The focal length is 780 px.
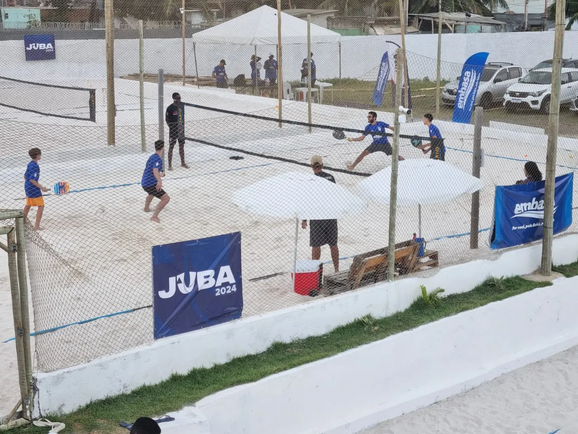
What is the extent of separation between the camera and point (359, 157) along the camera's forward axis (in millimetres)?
14963

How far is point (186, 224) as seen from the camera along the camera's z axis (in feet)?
38.4

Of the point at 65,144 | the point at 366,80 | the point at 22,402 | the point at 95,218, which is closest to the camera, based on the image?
the point at 22,402

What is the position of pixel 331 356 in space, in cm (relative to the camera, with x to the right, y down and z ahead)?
(41, 133, 749)

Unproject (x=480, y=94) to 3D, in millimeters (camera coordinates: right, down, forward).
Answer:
(5695, -3633, 23369)

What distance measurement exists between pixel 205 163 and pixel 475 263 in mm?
7542

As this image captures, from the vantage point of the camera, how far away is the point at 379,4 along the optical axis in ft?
103

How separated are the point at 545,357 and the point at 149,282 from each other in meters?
4.76

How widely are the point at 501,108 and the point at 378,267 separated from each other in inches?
625

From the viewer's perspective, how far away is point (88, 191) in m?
13.4

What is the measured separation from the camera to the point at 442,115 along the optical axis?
2173 cm

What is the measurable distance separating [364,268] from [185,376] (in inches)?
102

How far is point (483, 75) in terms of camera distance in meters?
23.7

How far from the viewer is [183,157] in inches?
599

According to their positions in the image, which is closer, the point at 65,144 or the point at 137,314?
the point at 137,314

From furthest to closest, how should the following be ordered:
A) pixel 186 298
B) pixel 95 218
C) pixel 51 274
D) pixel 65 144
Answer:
pixel 65 144 → pixel 95 218 → pixel 51 274 → pixel 186 298

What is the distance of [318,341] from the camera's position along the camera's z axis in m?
7.95

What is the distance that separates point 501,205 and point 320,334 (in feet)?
10.4

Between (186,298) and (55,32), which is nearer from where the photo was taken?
(186,298)

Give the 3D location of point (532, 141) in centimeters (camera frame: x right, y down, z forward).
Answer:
(573, -177, 1856)

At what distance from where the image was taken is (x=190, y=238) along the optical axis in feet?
36.5

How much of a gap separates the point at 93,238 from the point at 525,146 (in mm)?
11182

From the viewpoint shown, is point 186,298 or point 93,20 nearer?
point 186,298
